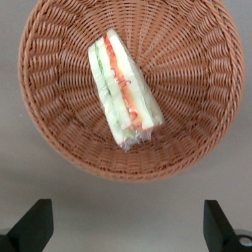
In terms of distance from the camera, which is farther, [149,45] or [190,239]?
[190,239]

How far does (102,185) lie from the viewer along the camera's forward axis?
1.498 feet

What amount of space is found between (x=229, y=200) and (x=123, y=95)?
0.943ft

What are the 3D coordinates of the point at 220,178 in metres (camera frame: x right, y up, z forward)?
(0.161, -0.090, 0.425)

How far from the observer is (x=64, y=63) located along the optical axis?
37.7 cm

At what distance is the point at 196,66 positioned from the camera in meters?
0.354

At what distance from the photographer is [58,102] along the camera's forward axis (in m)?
0.392

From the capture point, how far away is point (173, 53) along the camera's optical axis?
1.147ft

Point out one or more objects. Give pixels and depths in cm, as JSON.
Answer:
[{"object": "whole basket", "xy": [200, 131], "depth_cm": 36.3}, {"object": "sandwich", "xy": [122, 99], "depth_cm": 29.1}]

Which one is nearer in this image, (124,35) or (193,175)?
(124,35)

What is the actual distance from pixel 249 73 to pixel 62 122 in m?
0.286

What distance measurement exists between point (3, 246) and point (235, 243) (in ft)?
0.305

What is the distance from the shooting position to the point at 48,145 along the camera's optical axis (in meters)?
0.440

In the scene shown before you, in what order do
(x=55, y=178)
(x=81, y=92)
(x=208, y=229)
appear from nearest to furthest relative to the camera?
(x=208, y=229) < (x=81, y=92) < (x=55, y=178)

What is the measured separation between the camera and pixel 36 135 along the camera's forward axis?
436 mm

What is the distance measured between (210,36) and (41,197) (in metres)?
0.391

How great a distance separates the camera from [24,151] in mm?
450

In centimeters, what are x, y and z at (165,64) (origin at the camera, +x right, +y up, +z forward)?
(5.6, 8.6, 35.5)
